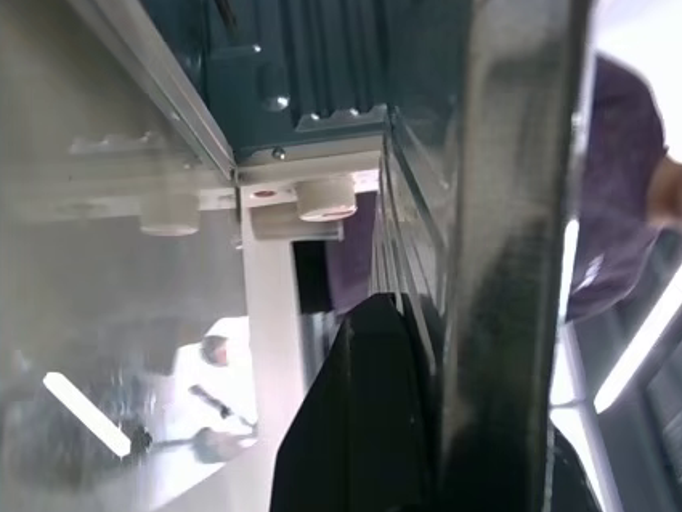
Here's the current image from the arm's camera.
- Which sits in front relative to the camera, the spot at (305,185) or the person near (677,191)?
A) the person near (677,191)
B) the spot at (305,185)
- B
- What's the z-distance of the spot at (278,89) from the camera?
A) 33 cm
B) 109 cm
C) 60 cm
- A
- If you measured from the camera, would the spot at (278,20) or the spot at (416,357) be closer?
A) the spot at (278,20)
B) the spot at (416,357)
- B
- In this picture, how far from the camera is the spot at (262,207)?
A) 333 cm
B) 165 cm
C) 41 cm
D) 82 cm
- C
